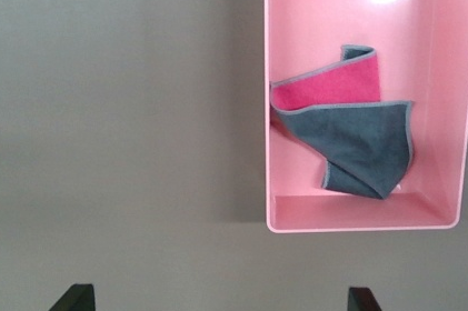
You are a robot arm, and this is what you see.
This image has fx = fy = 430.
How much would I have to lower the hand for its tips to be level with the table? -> 44.3 centimetres
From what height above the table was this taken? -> 58.8 centimetres
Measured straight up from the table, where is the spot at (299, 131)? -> 1.9 centimetres
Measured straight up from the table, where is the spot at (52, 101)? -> 0.0 centimetres
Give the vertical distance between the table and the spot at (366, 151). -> 1.5 centimetres
